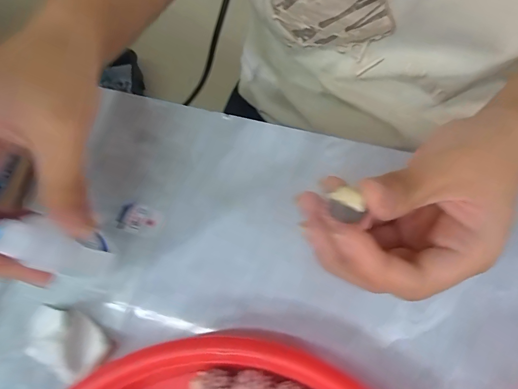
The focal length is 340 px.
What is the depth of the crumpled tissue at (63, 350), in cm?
18.8
